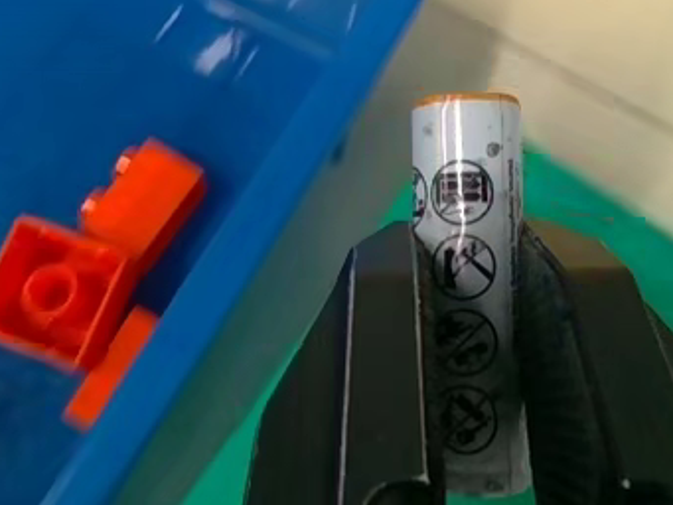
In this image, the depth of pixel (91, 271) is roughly 20.7 centimeters.
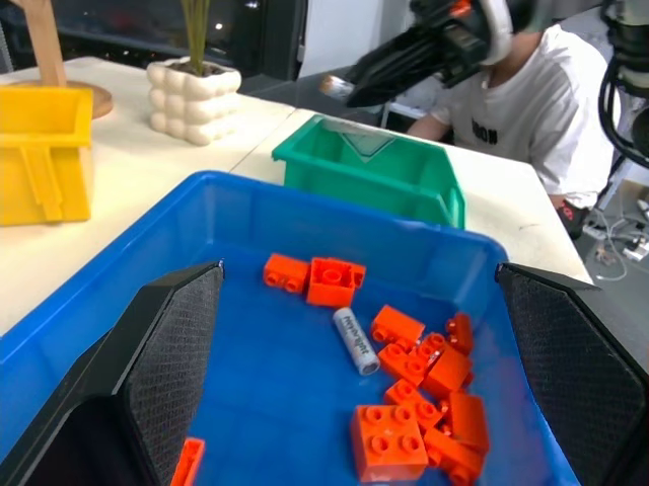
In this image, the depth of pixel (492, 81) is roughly 90.3 centimeters.
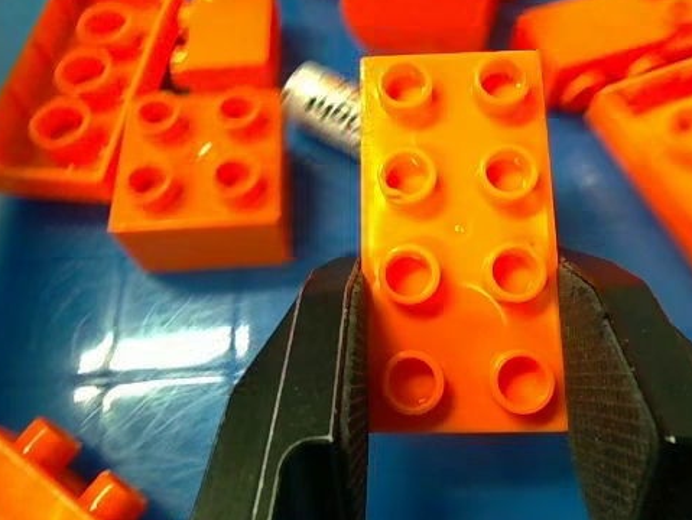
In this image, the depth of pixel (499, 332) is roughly 8.9 centimeters.
